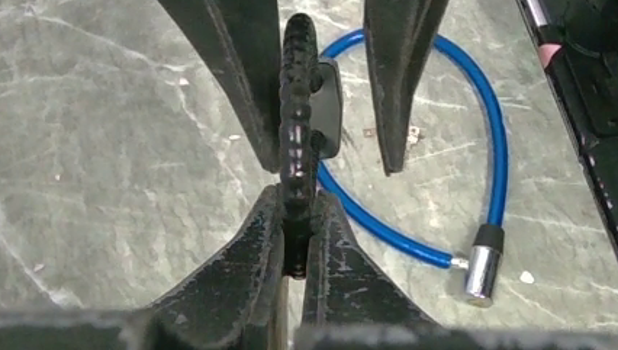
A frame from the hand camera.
Please tell me the depth of the spot at (515,105) as seen from the camera. A rough figure will do. -> 53 cm from the camera.
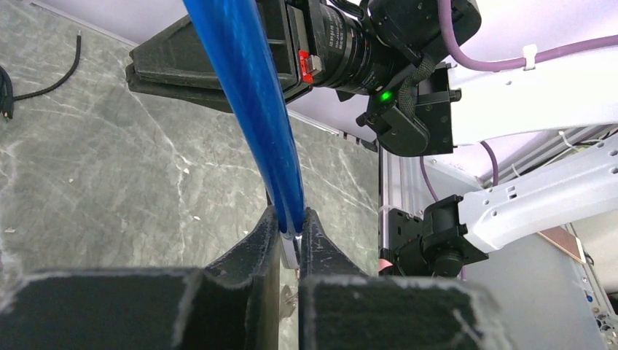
Please tell me the depth of the spot at (91,262) as seen from the camera. A rough figure will do. -> 34 cm from the camera.
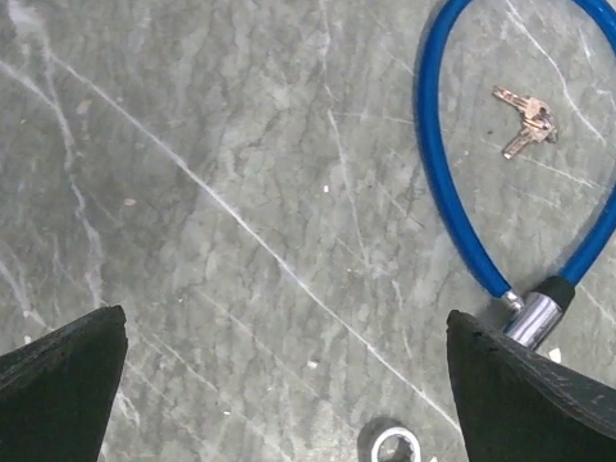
Please tell me the depth of the spot at (295,10) as seen from the camera. A rough figure will do. -> 33 cm from the camera.
